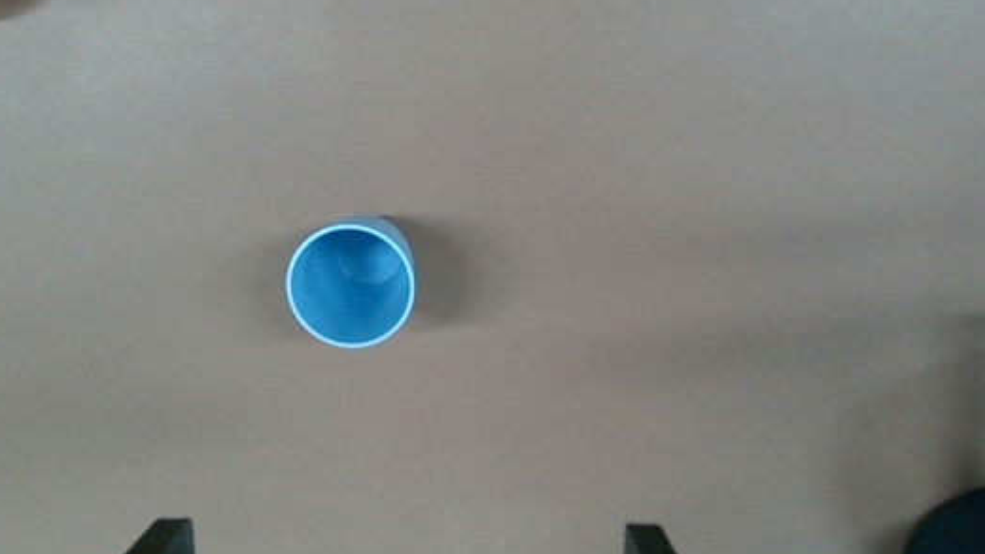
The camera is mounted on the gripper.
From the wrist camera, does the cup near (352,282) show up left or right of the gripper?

left

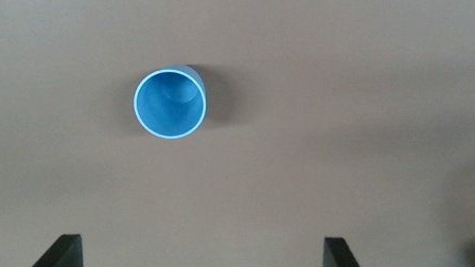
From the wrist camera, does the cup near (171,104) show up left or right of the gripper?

left

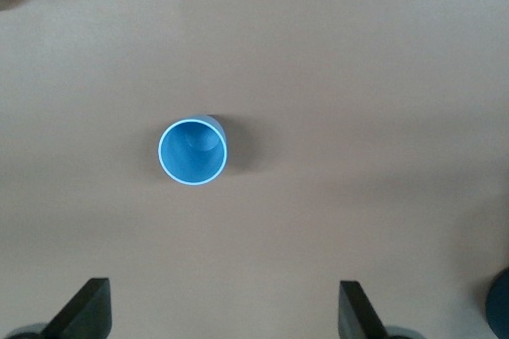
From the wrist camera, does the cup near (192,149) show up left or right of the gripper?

left

